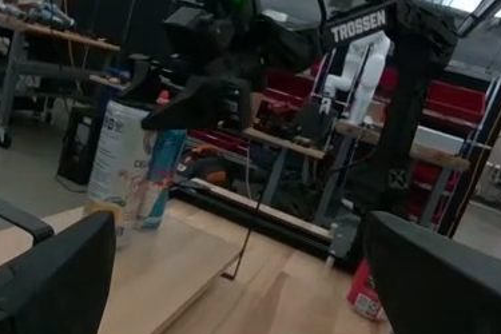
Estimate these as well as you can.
> How far is the white can @ (x=118, y=169) from the end of the gripper fingers?
Approximately 0.346 metres
